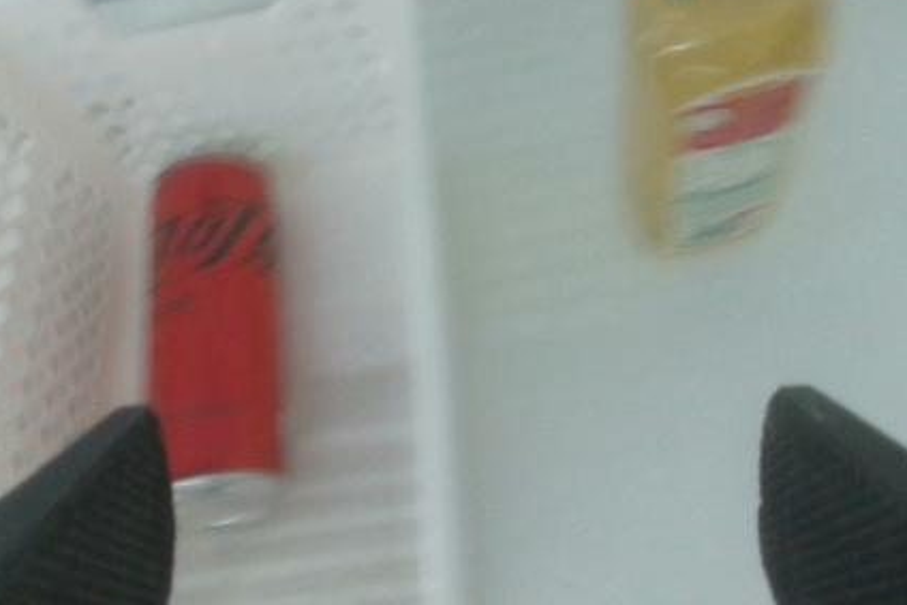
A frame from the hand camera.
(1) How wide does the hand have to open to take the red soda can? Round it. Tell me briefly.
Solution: 0.05 meters or so.
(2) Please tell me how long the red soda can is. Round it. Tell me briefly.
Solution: Roughly 0.15 meters at its longest.
